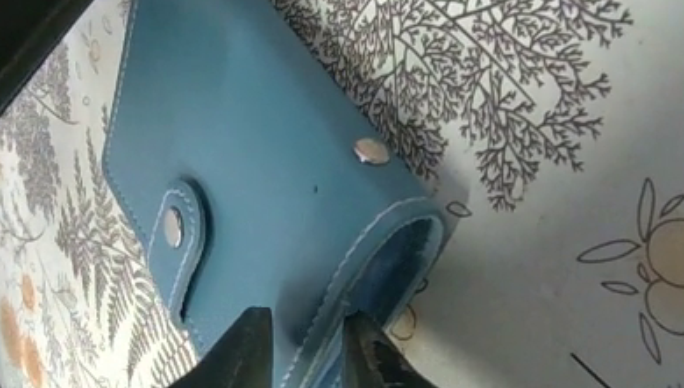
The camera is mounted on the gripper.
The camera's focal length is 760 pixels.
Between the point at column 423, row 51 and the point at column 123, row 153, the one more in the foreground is the point at column 423, row 51.
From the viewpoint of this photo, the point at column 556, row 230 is 12.0 centimeters away.
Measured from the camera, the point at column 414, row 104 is 14.2 centimeters away.
